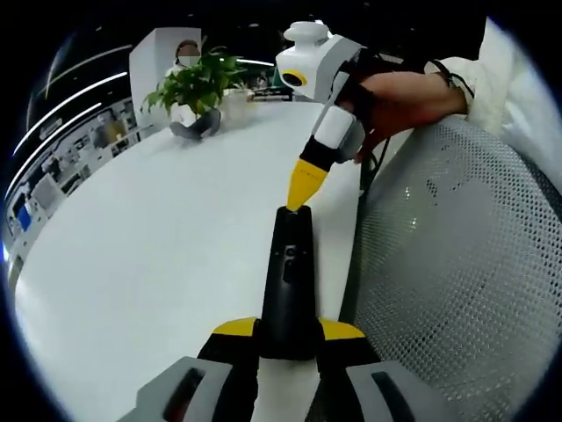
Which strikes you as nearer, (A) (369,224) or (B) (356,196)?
(A) (369,224)

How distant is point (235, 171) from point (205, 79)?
39.7 centimetres

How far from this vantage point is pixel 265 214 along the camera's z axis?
0.711 feet

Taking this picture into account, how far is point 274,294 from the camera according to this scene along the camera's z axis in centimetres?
11.8

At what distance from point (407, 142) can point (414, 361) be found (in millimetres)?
217

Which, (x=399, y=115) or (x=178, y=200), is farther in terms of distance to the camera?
(x=178, y=200)

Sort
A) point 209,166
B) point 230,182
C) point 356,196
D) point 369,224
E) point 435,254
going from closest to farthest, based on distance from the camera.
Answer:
point 435,254, point 369,224, point 356,196, point 230,182, point 209,166

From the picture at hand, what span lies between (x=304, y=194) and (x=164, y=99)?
0.679 m

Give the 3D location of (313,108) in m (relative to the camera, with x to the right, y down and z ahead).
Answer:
(0.128, -0.664, 0.900)

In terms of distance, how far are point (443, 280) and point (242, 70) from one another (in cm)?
78.3

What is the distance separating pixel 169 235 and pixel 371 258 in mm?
230

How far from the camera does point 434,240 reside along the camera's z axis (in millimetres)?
108

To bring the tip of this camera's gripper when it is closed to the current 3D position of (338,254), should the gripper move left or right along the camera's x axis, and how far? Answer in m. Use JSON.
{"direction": "right", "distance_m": 0.048}

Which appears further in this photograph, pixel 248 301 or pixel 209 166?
pixel 209 166

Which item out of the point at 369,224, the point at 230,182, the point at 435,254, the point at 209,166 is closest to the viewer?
the point at 435,254

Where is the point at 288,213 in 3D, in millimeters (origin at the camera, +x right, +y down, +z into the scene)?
(-2, -11, 164)

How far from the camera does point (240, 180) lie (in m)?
0.278

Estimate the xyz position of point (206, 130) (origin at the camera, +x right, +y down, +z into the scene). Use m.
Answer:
(-0.278, -0.315, 0.513)

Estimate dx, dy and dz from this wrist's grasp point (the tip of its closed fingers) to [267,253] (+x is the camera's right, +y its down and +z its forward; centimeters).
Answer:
(-1.9, -2.4, 5.0)

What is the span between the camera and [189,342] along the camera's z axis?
0.353ft

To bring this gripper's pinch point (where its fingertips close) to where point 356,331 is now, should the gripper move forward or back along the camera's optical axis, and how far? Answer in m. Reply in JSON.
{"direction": "back", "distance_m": 0.042}

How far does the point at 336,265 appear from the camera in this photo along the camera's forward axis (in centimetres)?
16.1

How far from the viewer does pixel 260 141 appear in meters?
0.419

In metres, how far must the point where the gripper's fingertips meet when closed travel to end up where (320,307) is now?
0.028

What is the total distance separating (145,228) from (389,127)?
0.329m

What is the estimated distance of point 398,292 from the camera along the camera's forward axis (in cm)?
12.1

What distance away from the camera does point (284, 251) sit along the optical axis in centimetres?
14.0
